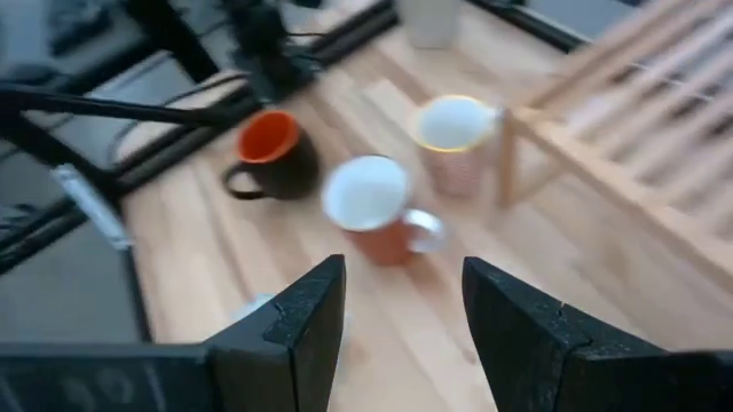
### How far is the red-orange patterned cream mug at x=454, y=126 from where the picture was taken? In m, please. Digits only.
0.434

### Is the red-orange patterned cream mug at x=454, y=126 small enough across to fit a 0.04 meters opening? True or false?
False.

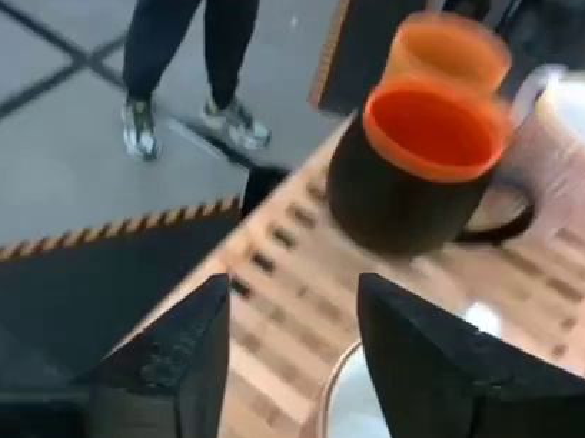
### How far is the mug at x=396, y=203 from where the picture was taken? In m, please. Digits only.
0.289

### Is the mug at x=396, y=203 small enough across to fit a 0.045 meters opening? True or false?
False.

